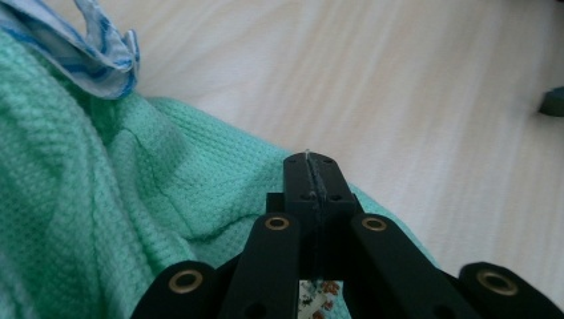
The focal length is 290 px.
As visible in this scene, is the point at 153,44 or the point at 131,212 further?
the point at 153,44

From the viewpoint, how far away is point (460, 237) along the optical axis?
0.121 m

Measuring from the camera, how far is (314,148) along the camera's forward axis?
0.124 metres

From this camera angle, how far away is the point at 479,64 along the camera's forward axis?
0.508 feet

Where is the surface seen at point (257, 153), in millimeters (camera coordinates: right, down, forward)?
(-8, -2, 99)

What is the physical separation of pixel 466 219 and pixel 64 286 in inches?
5.83

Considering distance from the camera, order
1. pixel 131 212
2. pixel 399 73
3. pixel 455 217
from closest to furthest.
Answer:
pixel 131 212
pixel 455 217
pixel 399 73

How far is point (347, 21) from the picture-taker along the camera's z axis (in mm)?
150

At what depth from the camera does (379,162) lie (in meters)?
0.127

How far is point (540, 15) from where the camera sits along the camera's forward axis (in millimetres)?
175

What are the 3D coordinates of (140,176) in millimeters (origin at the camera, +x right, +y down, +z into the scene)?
(-47, 5, 94)

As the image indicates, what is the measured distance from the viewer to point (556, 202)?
0.440 ft

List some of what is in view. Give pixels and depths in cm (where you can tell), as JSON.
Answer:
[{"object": "green cloth", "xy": [100, 200], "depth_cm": 8.5}, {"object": "striped cloth", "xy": [93, 53]}]

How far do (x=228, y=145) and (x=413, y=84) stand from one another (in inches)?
3.94

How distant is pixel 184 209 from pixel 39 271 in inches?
1.70

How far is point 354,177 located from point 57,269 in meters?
0.106

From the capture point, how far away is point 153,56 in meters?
0.126

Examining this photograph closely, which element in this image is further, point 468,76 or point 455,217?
point 468,76
